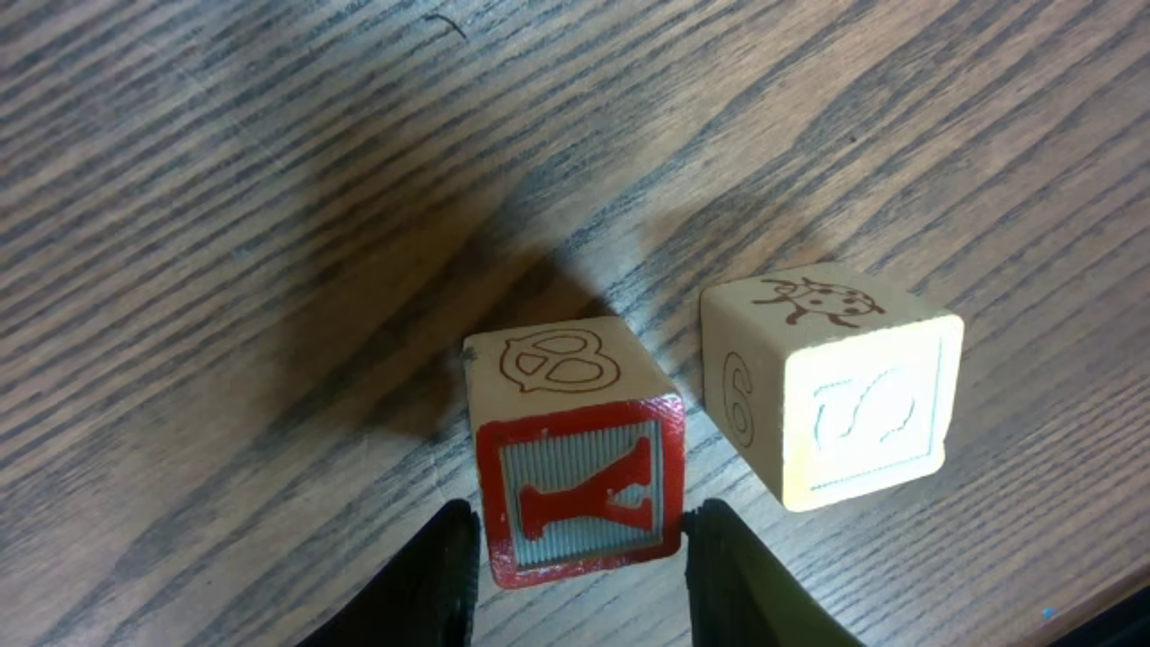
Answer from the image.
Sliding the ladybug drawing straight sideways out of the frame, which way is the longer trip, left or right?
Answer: Left.
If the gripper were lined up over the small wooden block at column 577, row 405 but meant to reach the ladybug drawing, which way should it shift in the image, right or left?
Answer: Right.
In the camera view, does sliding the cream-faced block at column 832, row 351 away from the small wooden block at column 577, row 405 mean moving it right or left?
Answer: Right.
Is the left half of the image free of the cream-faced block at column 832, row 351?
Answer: Yes.
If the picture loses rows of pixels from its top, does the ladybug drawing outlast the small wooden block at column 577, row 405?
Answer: No.
